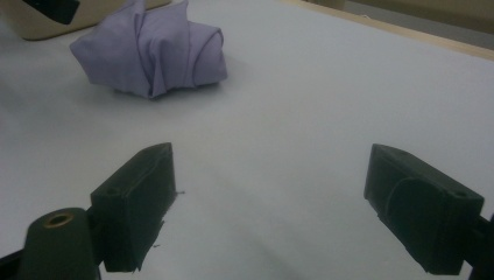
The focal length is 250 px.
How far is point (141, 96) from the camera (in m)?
0.26
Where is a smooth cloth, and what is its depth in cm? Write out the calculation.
Position in the image: (149, 53)
Opposite edges: (81, 63), (219, 30)
Apparent span = √((219 − 81)² + (63 − 30)²) = 142 px
Real span ≈ 12.8 cm
Depth = focal length × real span / apparent span = 250 × 12.8 / 142 = 22.5 cm
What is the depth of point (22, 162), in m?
0.20
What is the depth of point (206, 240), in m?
0.16
